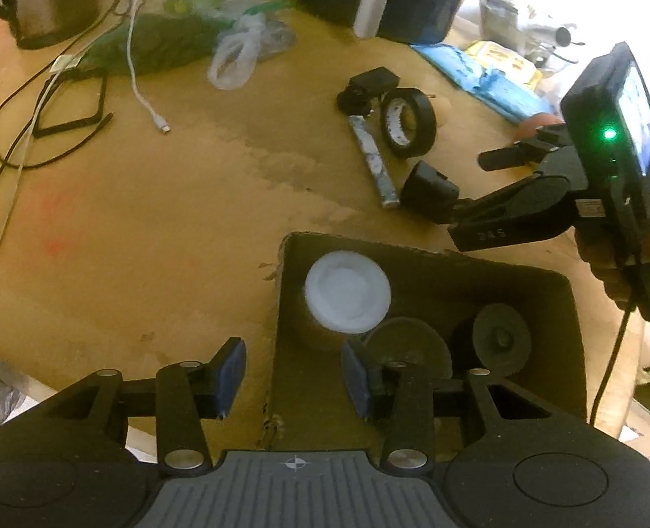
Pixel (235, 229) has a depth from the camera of 31.5 centimetres.
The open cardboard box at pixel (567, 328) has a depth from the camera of 25.0 centimetres.
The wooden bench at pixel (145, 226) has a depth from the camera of 29.8 centimetres.
